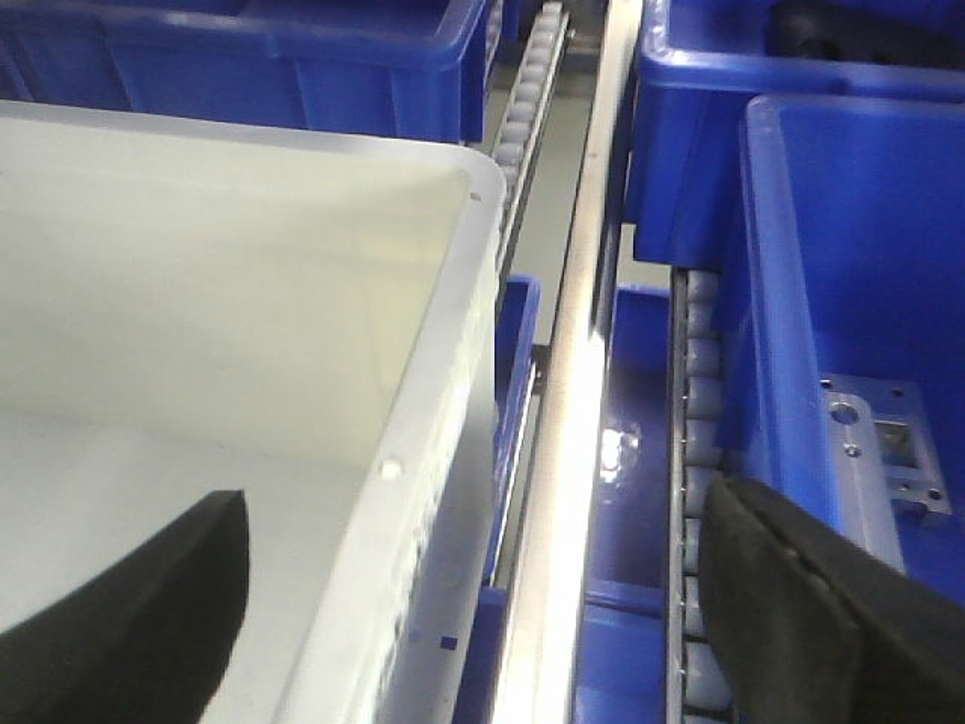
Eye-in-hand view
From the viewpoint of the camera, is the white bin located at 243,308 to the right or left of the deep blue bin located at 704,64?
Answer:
Left
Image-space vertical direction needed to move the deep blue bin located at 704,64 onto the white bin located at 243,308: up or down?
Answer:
Down
